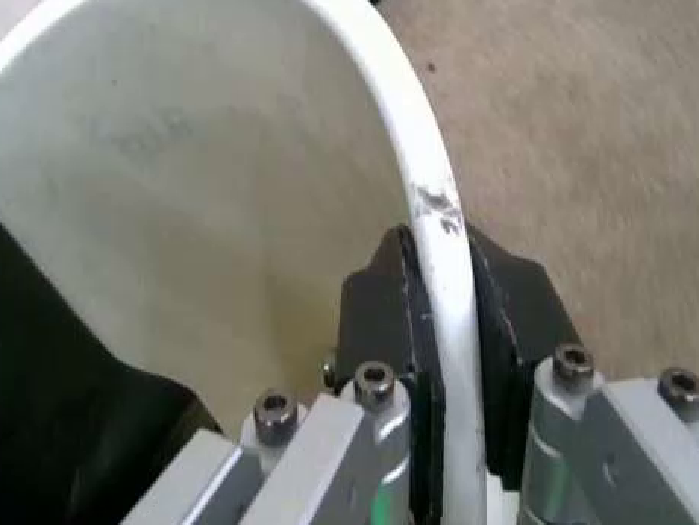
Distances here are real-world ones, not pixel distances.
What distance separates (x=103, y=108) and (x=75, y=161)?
24 millimetres

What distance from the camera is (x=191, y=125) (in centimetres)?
20.0

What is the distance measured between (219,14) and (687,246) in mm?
335

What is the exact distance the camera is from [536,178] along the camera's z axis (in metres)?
0.404

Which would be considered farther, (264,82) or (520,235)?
(520,235)

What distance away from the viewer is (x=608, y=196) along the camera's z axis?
0.373 m

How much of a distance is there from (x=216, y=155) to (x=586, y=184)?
0.300 m

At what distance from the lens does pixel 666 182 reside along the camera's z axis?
14.09 inches

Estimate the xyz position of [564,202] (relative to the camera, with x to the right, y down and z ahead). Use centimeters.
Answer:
(17.2, -3.6, 38.7)

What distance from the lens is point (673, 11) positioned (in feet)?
1.307

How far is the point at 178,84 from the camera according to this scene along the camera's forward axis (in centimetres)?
18.9

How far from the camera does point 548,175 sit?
1.311 feet

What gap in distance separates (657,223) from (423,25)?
274mm

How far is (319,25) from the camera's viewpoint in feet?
0.474

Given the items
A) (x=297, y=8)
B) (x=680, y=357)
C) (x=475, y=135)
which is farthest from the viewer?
(x=475, y=135)

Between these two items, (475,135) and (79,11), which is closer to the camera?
(79,11)

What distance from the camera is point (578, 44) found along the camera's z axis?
1.401 feet

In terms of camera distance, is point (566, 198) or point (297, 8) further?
point (566, 198)

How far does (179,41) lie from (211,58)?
0.038ft

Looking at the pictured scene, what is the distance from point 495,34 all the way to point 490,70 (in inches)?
1.30

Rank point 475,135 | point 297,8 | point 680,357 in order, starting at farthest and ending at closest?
point 475,135 > point 680,357 > point 297,8

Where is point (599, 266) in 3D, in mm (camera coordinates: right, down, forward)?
(187, 2, 360)

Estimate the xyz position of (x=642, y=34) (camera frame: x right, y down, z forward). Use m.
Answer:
(0.248, -0.145, 0.404)
